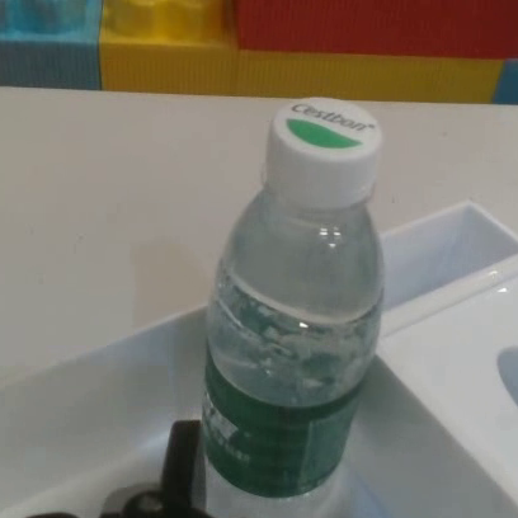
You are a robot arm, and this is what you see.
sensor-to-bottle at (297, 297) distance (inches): 9
